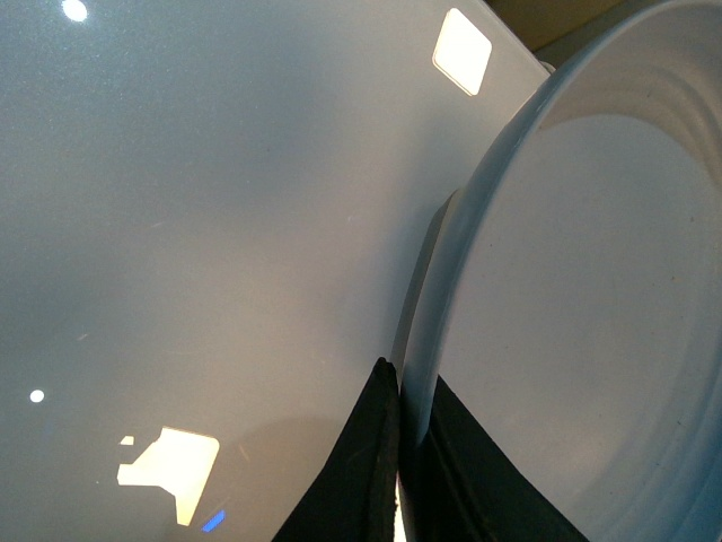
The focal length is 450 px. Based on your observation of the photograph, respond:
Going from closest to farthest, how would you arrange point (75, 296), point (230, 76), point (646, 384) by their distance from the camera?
point (646, 384), point (75, 296), point (230, 76)

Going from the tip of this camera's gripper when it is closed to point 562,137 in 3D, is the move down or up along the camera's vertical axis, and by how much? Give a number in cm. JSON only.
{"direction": "up", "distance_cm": 6.0}

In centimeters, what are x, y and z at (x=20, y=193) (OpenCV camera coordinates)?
(-22.6, -5.6, 29.6)

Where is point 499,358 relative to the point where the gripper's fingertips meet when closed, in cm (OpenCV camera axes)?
(3.0, 0.1, 2.4)

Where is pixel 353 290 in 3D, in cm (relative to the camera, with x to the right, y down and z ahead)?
(-0.7, 1.3, 42.5)

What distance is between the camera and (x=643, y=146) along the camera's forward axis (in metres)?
0.144

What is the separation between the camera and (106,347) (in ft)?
1.055

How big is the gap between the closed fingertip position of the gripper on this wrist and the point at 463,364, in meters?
0.025

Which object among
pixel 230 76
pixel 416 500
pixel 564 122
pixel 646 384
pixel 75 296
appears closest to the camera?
pixel 416 500

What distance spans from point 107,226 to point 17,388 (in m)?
0.122

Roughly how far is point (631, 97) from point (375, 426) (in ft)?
0.403

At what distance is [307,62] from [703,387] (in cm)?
38.7

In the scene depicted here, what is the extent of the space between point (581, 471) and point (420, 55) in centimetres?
44.3

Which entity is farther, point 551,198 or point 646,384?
point 646,384

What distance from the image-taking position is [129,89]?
333 mm

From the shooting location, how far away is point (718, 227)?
0.170m

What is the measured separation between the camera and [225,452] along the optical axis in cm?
36.0

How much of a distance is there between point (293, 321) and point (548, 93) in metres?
0.330

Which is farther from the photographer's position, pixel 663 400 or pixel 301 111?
pixel 301 111

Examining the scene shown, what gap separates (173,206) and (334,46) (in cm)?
22.1

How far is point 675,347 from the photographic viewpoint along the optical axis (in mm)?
177

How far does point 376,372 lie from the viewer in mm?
91

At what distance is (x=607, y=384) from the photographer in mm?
159

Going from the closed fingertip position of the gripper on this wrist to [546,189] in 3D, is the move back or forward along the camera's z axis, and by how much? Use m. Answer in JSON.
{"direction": "forward", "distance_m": 0.022}

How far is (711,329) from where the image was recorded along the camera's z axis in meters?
0.179

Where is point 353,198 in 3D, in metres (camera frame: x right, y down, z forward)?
(-0.007, -0.076, 0.432)

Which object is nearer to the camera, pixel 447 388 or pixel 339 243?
pixel 447 388
